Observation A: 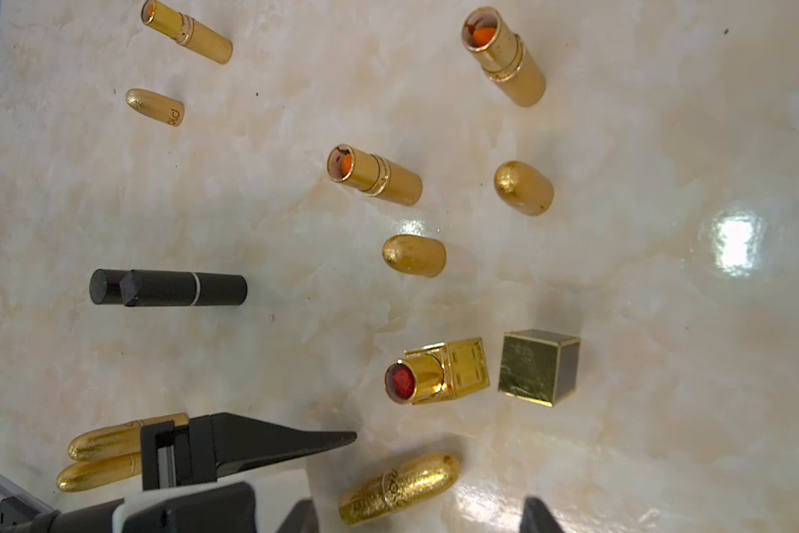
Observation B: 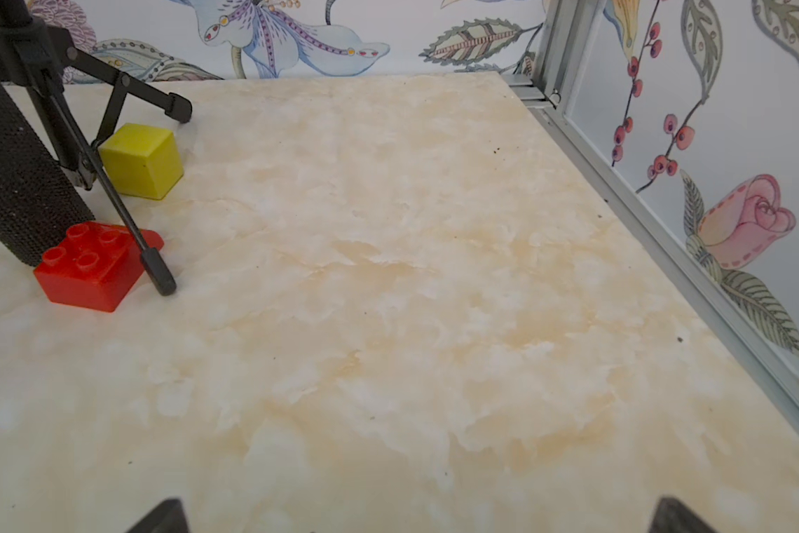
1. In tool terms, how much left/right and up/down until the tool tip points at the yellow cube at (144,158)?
left by 15.6 cm and up by 1.9 cm
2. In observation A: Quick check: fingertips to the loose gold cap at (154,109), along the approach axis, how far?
about 30.7 cm
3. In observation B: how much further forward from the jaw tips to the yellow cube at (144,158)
about 19.8 cm
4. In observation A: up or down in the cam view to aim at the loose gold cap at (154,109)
up
